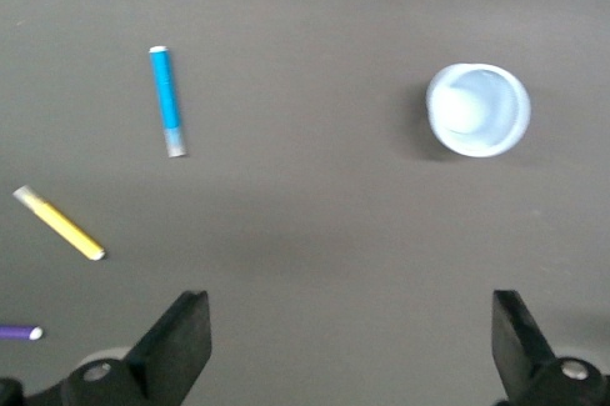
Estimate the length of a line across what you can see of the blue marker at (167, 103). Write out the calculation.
True span ≈ 13.3 cm
Edge pixels: (158, 47), (177, 155)
Span in the image = √((177 - 158)² + (155 - 47)²) = 110 px
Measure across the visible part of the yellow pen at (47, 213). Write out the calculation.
True span ≈ 13.9 cm
Edge pixels: (18, 189), (101, 258)
Span in the image = √((101 - 18)² + (258 - 189)²) = 108 px
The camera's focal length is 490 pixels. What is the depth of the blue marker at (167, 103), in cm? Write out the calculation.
Depth = focal length · true span / span in the image = 490 · 13.3 / 110 = 59.2 cm
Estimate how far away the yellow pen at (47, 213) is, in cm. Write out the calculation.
Depth = focal length · true span / span in the image = 490 · 13.9 / 108 = 63.1 cm
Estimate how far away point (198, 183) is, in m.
0.602
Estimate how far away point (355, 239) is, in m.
0.600
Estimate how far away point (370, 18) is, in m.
0.560
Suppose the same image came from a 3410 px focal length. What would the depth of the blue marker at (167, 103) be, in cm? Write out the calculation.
Depth = focal length · true span / span in the image = 3410 · 13.3 / 110 = 412.3 cm
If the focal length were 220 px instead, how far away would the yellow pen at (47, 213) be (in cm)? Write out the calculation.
Depth = focal length · true span / span in the image = 220 · 13.9 / 108 = 28.3 cm
